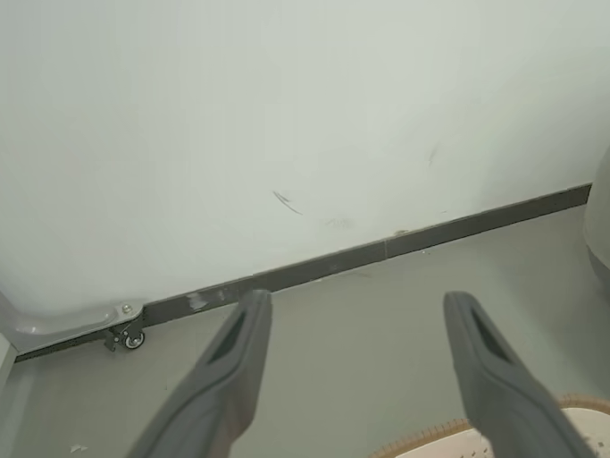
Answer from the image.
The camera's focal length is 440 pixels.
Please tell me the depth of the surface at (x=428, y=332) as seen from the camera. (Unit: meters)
0.685 m
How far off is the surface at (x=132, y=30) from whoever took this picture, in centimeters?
59.9 cm
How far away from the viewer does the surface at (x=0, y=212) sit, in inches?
27.7 in
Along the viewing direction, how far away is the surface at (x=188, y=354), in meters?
0.775 m
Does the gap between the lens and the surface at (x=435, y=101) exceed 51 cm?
yep
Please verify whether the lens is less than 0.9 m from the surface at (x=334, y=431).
yep
